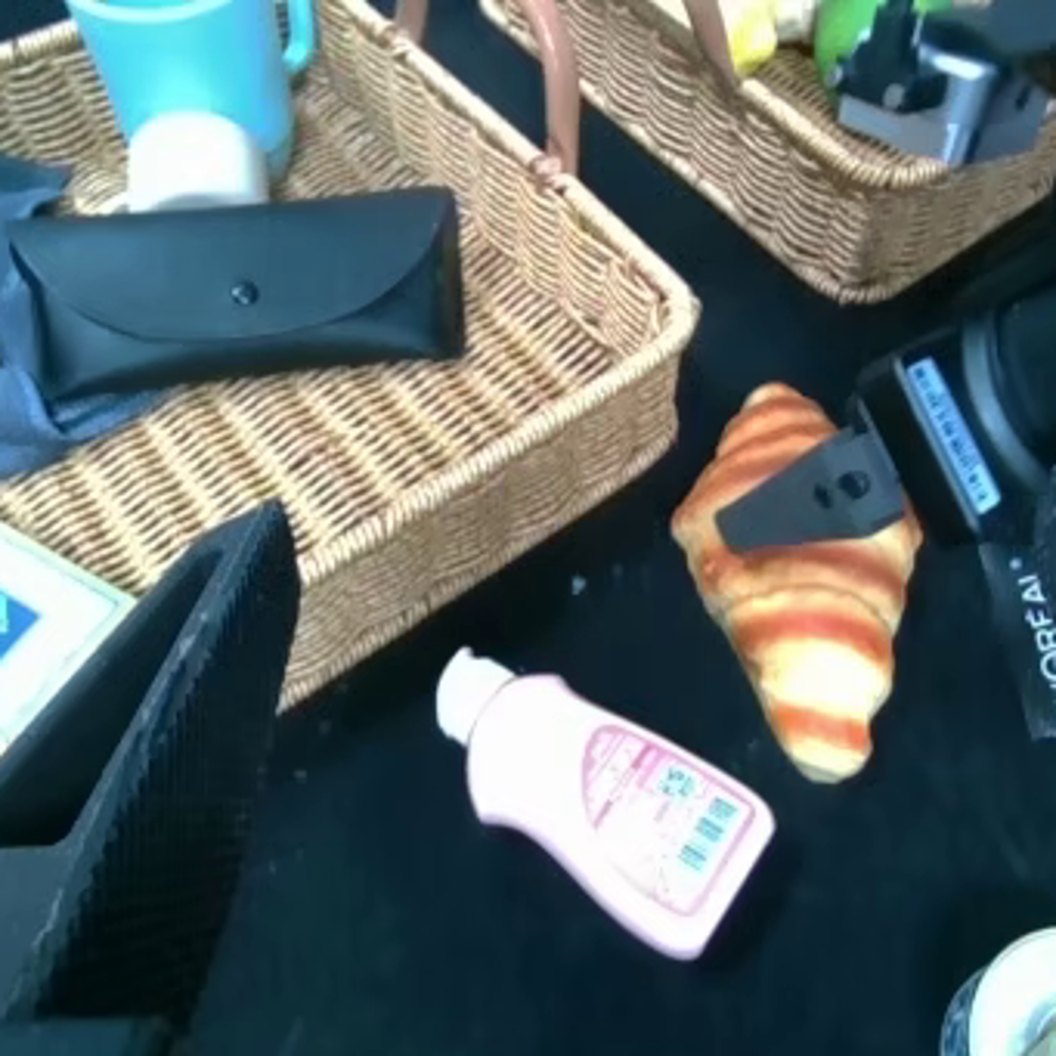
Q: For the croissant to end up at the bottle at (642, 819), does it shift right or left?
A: left
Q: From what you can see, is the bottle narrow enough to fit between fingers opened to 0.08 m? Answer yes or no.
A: yes
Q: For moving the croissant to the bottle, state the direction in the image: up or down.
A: down
